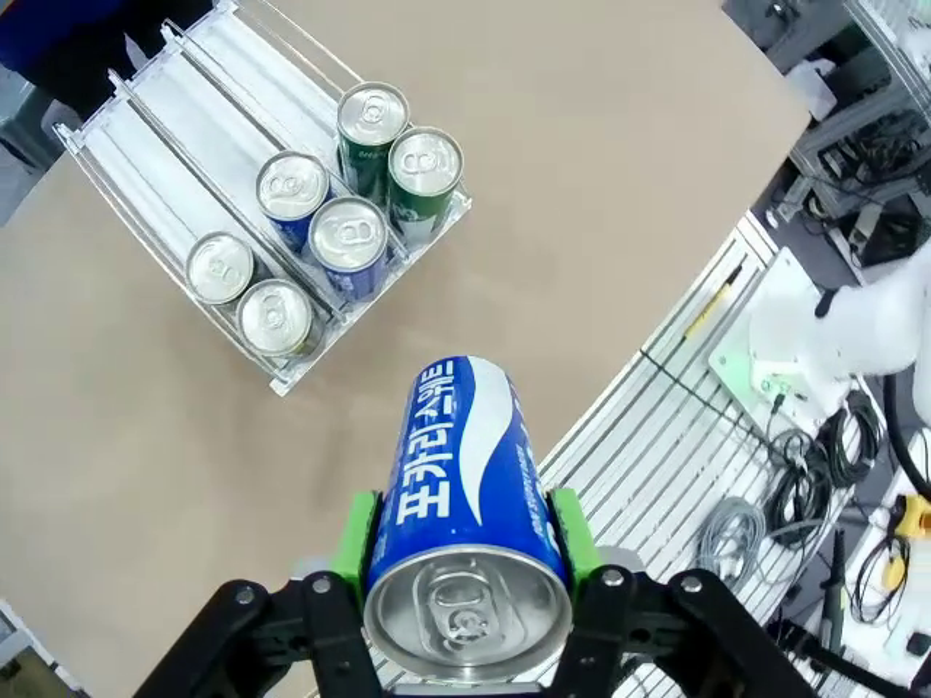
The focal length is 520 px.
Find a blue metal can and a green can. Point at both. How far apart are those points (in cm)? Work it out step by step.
Blue metal can: pixel (293, 185), depth ≈ 32.7 cm
Green can: pixel (425, 160), depth ≈ 34.4 cm
Offset in the image plane ≈ 9.1 cm
Depth offset = 34.4 - 32.7 = 1.7 cm
Total distance = sqrt(offset in the image plane^2 + depth offset^2) = sqrt(9.1^2 + 1.7^2) = 9.3 cm
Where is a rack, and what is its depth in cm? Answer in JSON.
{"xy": [176, 149], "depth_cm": 44.0}
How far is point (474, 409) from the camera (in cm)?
16.1
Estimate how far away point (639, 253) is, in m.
0.52
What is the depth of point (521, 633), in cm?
10.8
